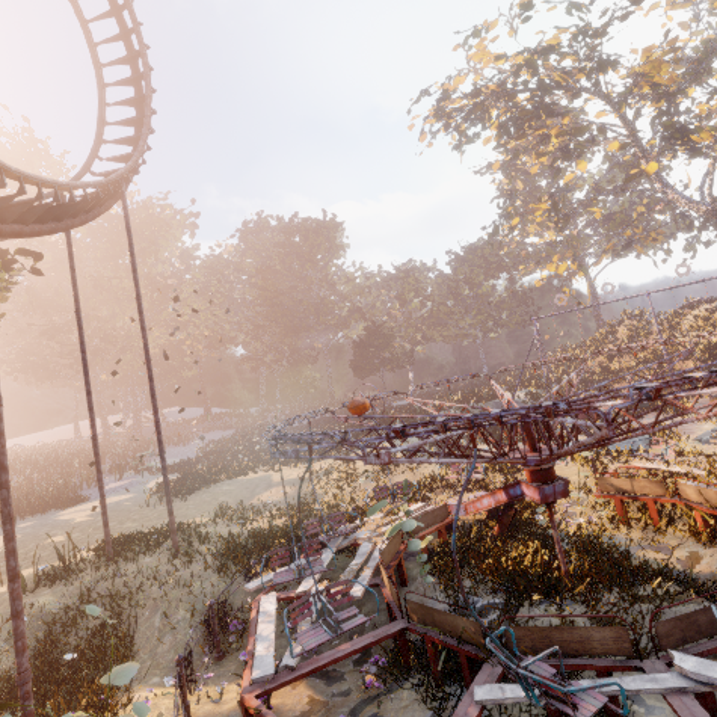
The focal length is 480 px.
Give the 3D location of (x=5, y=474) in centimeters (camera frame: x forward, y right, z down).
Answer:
(738, -541, 174)

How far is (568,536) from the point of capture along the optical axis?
1102cm

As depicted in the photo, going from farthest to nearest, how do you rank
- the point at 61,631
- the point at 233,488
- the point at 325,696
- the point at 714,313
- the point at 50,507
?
the point at 714,313, the point at 50,507, the point at 233,488, the point at 61,631, the point at 325,696

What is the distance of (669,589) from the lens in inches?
343

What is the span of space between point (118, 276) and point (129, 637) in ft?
176

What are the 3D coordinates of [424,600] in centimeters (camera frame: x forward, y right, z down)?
(1064, 134, 491)

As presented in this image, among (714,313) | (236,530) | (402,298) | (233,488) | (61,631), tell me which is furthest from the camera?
(402,298)

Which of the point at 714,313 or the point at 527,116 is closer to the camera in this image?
the point at 527,116

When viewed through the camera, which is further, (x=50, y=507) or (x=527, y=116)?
(x=527, y=116)

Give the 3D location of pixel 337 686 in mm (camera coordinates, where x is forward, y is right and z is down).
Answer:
(9197, -402, 5719)

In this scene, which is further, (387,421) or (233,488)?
(387,421)

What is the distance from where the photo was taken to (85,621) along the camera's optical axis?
12.3 meters

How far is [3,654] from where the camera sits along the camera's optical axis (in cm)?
1115

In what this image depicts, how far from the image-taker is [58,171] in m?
60.1

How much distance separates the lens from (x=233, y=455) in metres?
33.5

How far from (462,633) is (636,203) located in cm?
6238

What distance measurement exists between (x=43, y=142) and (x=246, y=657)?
65452 mm

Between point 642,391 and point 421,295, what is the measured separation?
71.7 metres

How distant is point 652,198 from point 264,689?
63.1m

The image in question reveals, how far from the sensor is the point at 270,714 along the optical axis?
6715 millimetres

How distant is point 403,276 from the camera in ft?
241

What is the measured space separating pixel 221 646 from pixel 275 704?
2.64m

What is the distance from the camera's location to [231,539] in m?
15.2
